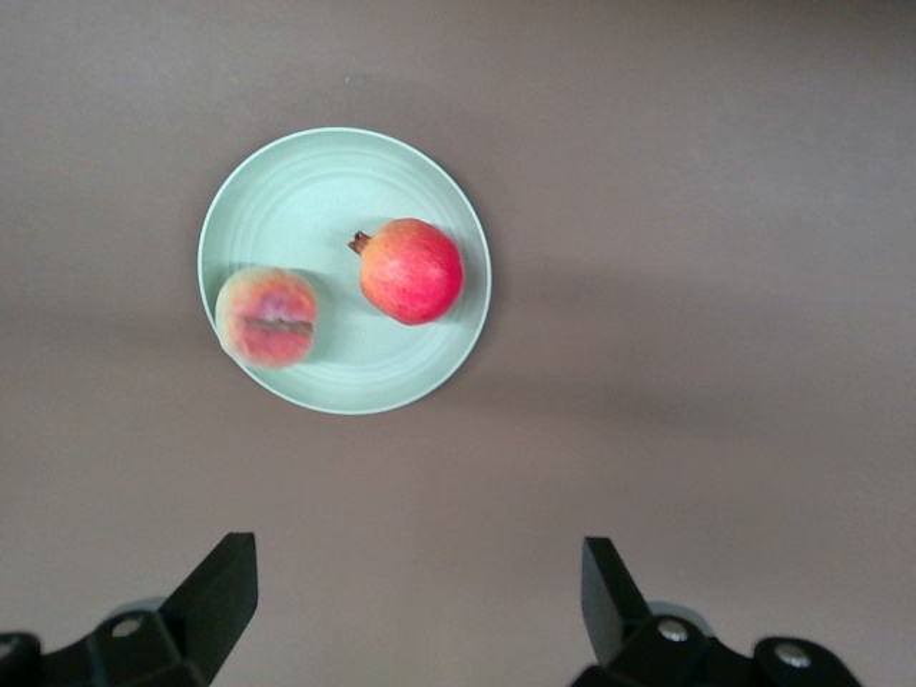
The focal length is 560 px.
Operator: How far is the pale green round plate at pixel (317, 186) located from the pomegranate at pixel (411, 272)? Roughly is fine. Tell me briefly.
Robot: approx 118mm
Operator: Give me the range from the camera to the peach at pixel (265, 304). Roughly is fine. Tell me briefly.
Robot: Somewhere near 395mm.
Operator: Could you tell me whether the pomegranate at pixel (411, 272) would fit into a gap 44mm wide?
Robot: no
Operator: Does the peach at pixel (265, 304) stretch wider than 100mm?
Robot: no
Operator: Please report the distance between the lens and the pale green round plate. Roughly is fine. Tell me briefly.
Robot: 432mm, roughly.
